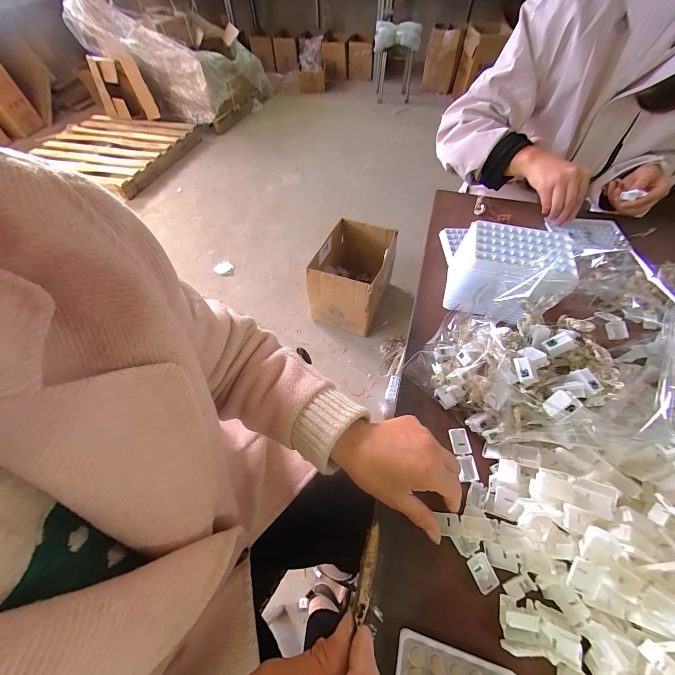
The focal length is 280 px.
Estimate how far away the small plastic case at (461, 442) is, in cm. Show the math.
Endpoints: (456, 428), (463, 455)
True size: about 3.3 cm
Size in the image = sqrt((463 - 456)^2 + (455 - 428)^2) = 28 px
Depth = focal length * true size / size in the image = 280 * 3.3 / 28 = 33.0 cm
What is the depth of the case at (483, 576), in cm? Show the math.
Endpoints: (473, 554), (492, 591)
True size: about 3.8 cm
Size in the image = sqrt((492 - 473)^2 + (591 - 554)^2) = 42 px
Depth = focal length * true size / size in the image = 280 * 3.8 / 42 = 25.3 cm
